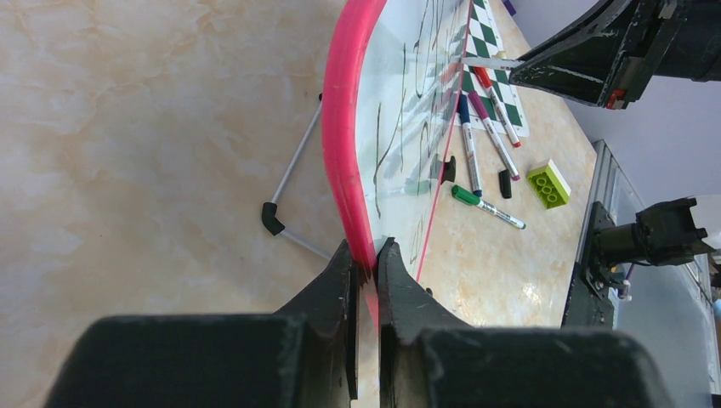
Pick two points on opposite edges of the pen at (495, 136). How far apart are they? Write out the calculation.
Real size ≈ 14.1 cm
Edges: (471, 92), (518, 179)
Size in pixels = √((518 - 471)² + (179 - 92)²) = 99 px
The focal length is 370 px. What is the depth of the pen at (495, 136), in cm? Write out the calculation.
Depth = focal length × real size / size in pixels = 370 × 14.1 / 99 = 52.7 cm
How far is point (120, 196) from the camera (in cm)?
22.8
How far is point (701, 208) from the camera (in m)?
0.50
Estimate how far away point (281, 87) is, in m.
0.33
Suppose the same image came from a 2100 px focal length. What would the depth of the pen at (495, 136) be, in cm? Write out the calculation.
Depth = focal length × real size / size in pixels = 2100 × 14.1 / 99 = 299.1 cm
